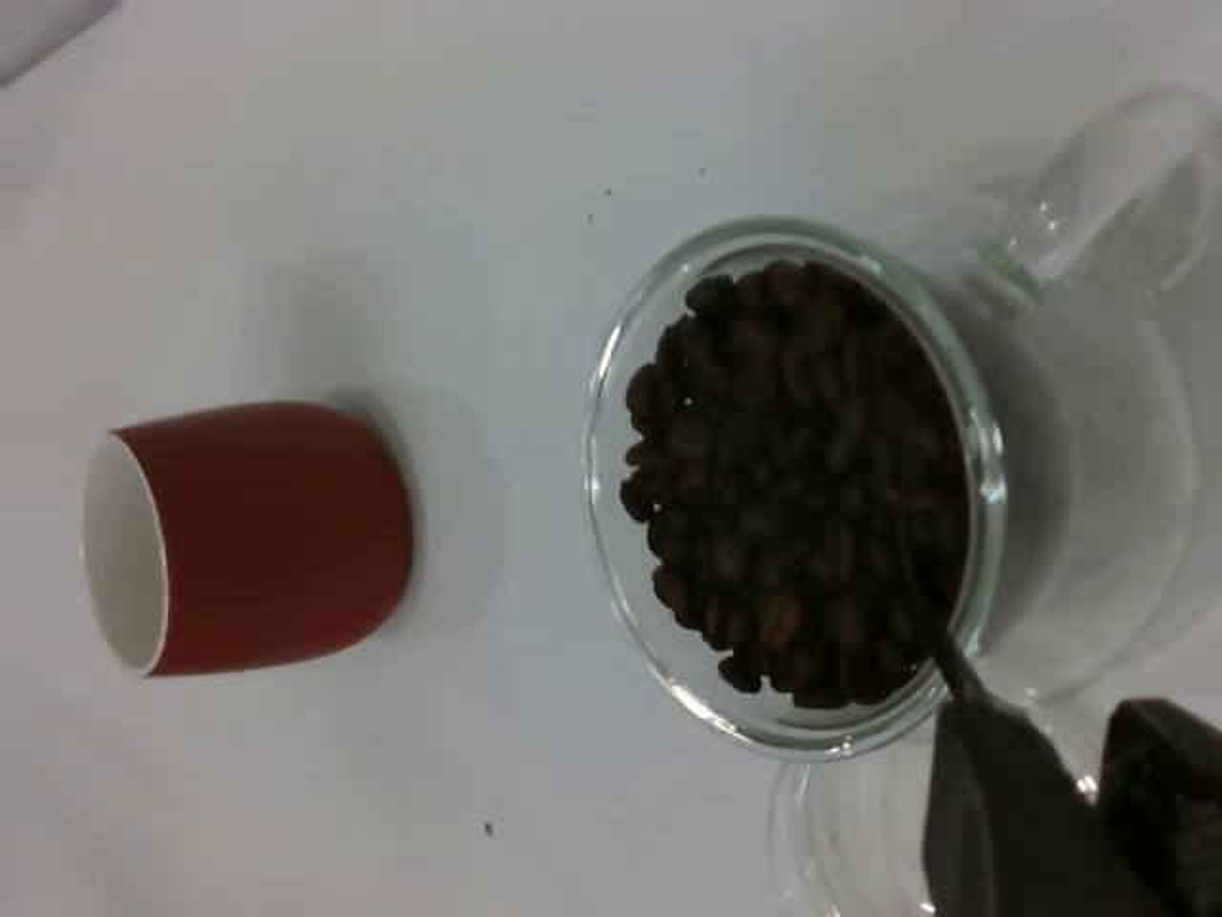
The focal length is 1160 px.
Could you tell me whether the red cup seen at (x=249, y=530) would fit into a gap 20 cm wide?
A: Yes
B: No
A
